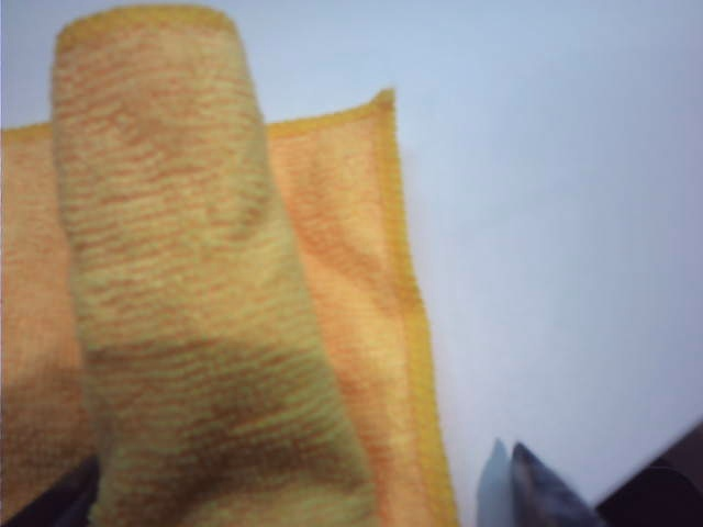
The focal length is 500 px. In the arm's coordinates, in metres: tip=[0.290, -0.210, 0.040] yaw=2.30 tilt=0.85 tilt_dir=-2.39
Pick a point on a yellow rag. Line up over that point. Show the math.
Yellow rag: pixel (218, 395)
Where the gripper would land: (312, 464)
Gap right in the picture ~ -0.013 m
Gap up in the picture ~ 0.011 m
Picture right, in the arm's axes = (cos(yaw), sin(yaw)) = (cos(2.30), sin(2.30)) = (-0.666, 0.746)
Picture up, in the arm's axes = (-sin(yaw), cos(yaw)) = (-0.746, -0.666)
Move = gap right * picture right + gap up * picture up = -0.013 * (-0.666, 0.746) + 0.011 * (-0.746, -0.666) = (0.000, -0.017) m
Goal = tip + move = (0.290, -0.210) + (0.000, -0.017) = (0.290, -0.227) m
Distance to move = sqrt(0.000**2 + (-0.017)**2) = 0.017 m
Lined up before the move (within 0.02 m)? 0.017 < 0.02, so yes
